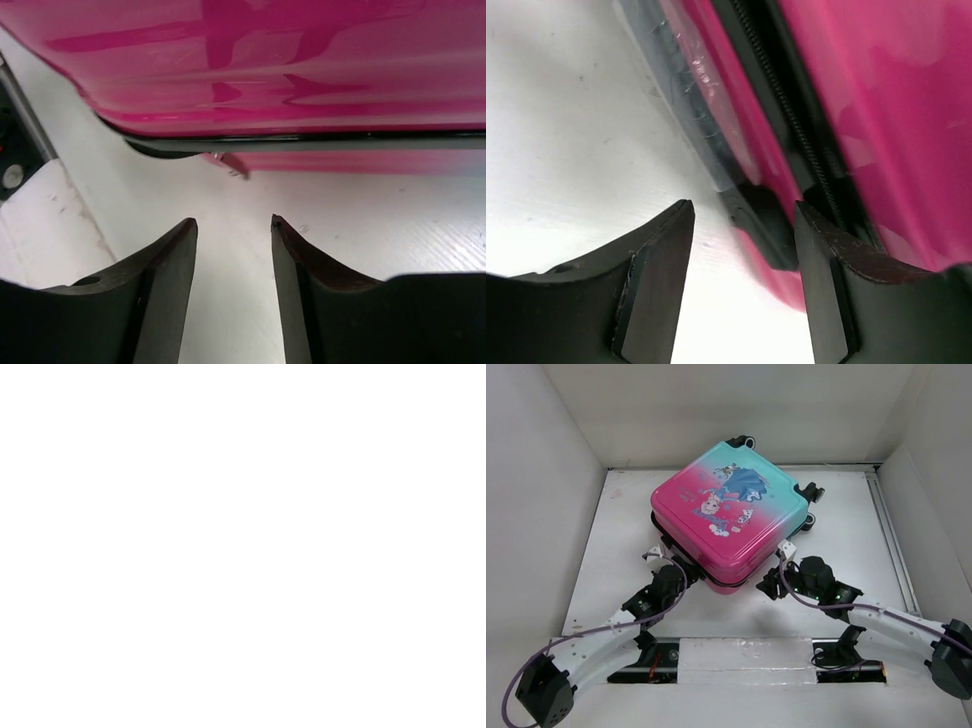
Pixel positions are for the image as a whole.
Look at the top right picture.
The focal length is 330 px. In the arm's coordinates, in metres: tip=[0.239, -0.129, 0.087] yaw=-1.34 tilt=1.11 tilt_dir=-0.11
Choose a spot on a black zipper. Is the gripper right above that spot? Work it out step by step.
Black zipper: pixel (790, 124)
Going straight down, the gripper lands at: (678, 207)
Offset right in the image ≈ 0.018 m
Offset up in the image ≈ 0.038 m
Image right, in the arm's axes = (cos(yaw), sin(yaw)) = (cos(-1.34), sin(-1.34)) = (0.229, -0.973)
Image up, in the arm's axes = (-sin(yaw), cos(yaw)) = (0.973, 0.229)
Move = offset right * image right + offset up * image up = 0.018 * (0.229, -0.973) + 0.038 * (0.973, 0.229) = (0.041, -0.009) m
New position = tip + move = (0.239, -0.129) + (0.041, -0.009) = (0.280, -0.138) m
Length of the move = sqrt(0.041^2 + (-0.009)^2) = 0.042 m
Lined up (within 0.02 m)? 0.042 >= 0.02, so no
